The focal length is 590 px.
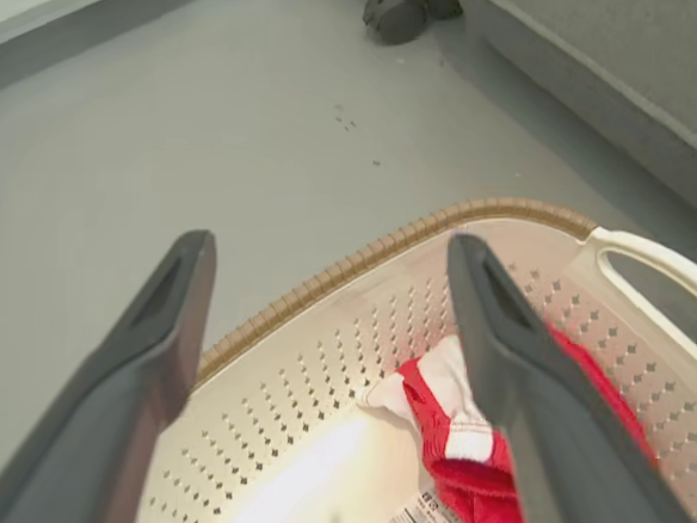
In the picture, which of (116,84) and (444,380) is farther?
(116,84)

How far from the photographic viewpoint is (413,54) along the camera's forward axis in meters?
0.585

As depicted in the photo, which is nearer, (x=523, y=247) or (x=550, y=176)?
(x=523, y=247)

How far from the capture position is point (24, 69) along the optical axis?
1.915 feet

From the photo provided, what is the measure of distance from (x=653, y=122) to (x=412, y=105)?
0.216 metres

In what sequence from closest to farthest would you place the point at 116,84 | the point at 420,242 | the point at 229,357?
the point at 229,357 < the point at 420,242 < the point at 116,84

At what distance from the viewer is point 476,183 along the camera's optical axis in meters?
0.504

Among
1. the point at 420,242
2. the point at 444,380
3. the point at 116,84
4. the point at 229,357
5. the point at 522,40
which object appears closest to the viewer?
the point at 229,357

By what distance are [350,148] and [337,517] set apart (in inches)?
11.91

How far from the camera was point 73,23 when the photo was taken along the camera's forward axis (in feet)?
2.035

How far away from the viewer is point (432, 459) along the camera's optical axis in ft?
1.015

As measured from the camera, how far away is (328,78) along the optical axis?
0.571 metres

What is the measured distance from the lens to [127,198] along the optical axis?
50.0 centimetres

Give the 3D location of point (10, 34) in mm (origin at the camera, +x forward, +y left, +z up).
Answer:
(522, 323, 218)

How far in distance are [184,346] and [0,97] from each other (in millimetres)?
613

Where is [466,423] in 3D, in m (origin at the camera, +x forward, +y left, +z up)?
(0.309, -0.060, -0.083)

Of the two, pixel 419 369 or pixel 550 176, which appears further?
pixel 550 176

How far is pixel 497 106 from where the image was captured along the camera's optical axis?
548mm

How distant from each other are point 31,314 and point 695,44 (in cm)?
49.6

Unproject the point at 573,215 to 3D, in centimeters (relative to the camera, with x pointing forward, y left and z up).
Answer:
(30.4, -11.5, 2.4)

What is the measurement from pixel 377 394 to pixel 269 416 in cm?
8.3

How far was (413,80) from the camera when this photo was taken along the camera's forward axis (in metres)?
0.567

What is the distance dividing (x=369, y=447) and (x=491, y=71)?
14.97 inches
